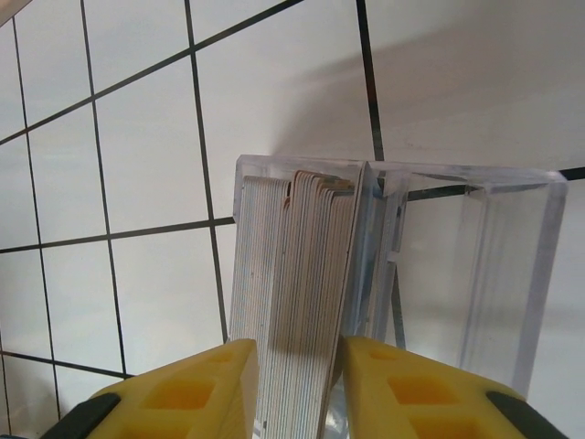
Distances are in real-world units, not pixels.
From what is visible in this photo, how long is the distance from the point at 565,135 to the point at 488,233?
41mm

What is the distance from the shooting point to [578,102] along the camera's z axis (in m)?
0.119

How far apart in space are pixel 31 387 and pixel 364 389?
0.384 meters

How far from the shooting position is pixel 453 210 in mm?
141

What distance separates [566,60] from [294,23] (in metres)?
0.112

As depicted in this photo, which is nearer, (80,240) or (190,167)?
(190,167)

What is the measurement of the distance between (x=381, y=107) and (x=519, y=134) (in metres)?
0.053

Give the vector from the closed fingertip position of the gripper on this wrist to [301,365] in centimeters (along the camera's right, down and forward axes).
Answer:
(0.0, 0.2, -0.2)

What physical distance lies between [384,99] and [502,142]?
4.9 centimetres

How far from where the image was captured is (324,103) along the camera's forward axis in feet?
0.543

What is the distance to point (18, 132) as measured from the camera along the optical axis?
1.029 feet

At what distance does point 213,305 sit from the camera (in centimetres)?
20.8

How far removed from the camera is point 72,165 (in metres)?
0.274

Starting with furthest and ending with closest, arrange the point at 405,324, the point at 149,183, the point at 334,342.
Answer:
the point at 149,183
the point at 405,324
the point at 334,342

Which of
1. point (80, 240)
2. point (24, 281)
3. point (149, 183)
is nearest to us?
point (149, 183)

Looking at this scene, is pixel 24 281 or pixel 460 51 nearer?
pixel 460 51

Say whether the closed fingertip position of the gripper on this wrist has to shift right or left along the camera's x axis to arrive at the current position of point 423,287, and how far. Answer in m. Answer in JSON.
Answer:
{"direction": "right", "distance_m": 0.052}

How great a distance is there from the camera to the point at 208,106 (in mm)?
201

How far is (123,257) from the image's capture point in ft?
0.814

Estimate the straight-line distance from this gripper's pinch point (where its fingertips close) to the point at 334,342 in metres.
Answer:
0.011

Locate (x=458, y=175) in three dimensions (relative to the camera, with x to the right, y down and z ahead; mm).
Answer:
(64, -19, 139)

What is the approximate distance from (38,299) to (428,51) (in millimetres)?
351

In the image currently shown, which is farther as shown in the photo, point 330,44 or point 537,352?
point 330,44

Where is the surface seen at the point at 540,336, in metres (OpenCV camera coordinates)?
(0.089, 0.041, 0.129)

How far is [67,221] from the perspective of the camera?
283 mm

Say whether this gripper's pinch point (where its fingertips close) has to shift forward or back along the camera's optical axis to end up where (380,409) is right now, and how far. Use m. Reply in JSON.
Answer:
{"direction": "back", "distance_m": 0.034}

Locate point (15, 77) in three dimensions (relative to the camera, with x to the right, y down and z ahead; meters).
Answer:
(-0.240, -0.127, 0.310)
